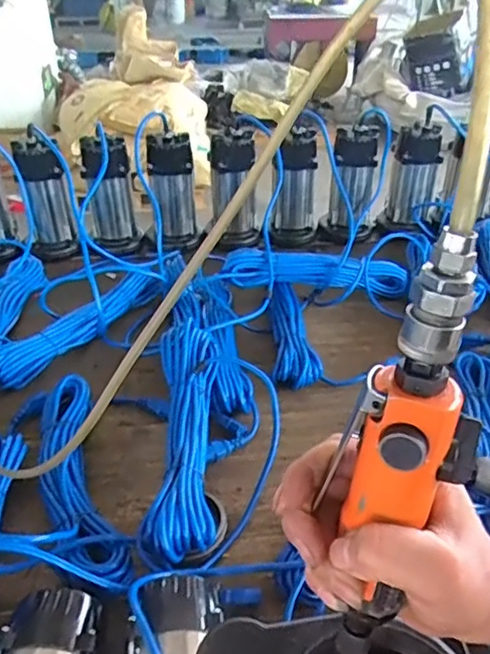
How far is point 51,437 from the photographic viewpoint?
31.26 inches

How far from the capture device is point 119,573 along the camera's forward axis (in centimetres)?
62.0

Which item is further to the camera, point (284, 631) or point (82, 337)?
point (82, 337)

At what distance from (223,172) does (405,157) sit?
0.392 meters

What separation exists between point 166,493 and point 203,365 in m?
0.219

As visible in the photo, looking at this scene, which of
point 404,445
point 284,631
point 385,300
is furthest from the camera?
point 385,300

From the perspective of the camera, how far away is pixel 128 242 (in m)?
1.299

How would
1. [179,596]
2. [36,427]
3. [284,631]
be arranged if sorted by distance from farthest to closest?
1. [36,427]
2. [179,596]
3. [284,631]

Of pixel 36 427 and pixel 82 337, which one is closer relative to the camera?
pixel 36 427

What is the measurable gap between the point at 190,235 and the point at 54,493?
2.384 ft

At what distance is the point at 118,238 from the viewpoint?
1289 mm

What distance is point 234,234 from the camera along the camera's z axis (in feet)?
4.339

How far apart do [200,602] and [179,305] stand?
586 mm

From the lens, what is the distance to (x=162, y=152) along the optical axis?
1.201 m

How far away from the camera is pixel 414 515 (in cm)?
25.6

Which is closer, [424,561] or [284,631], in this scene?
[424,561]

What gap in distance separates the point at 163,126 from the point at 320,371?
0.590 m

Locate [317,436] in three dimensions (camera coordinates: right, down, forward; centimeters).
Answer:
(10.5, 15.8, 85.6)

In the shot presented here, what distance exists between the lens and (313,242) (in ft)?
4.393

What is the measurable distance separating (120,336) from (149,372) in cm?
15.7

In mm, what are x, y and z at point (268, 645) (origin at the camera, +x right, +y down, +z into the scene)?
(15, 194, 359)

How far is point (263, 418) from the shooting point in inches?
33.61

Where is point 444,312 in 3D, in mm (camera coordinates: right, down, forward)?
(73, -5, 216)
